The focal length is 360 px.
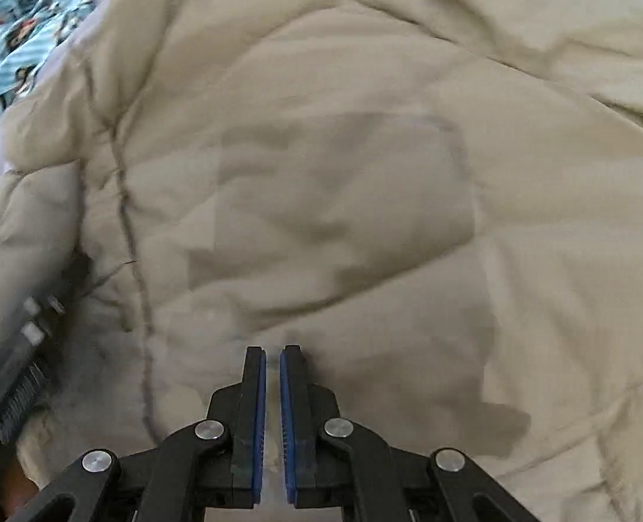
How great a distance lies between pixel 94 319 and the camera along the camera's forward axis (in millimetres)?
176

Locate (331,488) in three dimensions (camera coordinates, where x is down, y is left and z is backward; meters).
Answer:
(0.046, -0.003, -0.065)

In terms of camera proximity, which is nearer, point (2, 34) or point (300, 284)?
point (300, 284)

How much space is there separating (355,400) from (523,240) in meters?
0.077

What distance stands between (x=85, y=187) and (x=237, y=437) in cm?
22.0

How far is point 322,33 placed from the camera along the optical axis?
0.141 meters

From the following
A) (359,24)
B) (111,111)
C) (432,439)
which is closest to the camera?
(432,439)

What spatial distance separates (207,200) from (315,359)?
0.293ft

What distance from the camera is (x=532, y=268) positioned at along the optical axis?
9.8 centimetres

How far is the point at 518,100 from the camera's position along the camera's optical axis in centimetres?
10.4

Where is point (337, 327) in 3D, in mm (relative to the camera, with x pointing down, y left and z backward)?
(23, -6, -125)

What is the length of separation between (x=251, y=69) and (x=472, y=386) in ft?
0.533

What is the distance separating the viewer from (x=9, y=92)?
1.130 feet

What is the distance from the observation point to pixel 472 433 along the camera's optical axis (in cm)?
10.3

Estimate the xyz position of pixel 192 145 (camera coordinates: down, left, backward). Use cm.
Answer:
(-6.0, 6.5, -17.3)

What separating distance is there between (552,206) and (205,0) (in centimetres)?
20.5

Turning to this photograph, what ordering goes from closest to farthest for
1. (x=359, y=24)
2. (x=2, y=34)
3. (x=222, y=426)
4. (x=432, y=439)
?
(x=222, y=426), (x=432, y=439), (x=359, y=24), (x=2, y=34)

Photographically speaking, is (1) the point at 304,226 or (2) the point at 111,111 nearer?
(1) the point at 304,226

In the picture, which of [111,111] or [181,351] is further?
[111,111]

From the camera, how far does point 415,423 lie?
11.1 cm

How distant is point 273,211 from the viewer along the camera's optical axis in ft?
0.479

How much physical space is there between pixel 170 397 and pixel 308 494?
10.9cm

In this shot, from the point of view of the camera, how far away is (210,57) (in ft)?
0.549
